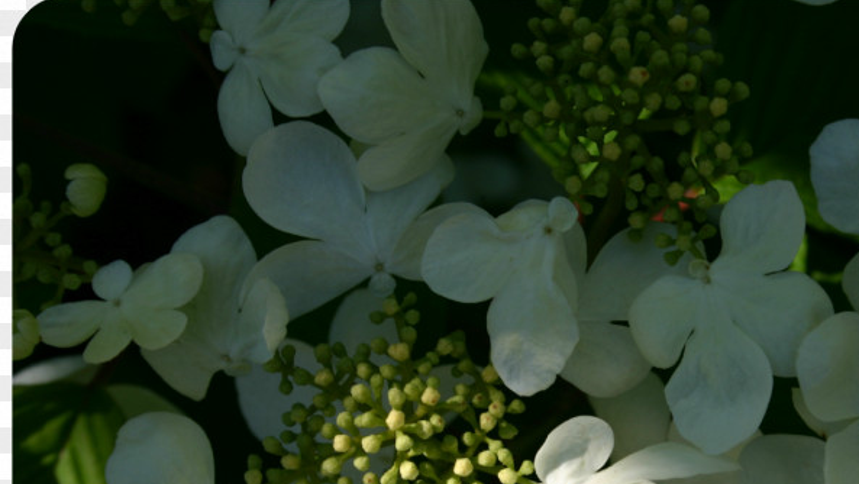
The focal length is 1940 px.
Q1. What distance is the white sterile floret at [732, 319] from the camera at (centimeters)?
A1. 24.4

Q2. Can you tell how far the surface at [493, 257] is from the camera (centimeters)?
A2. 24.6

Q3. Camera-to-surface at [742, 51] range (centimeters)?
A3. 26.5

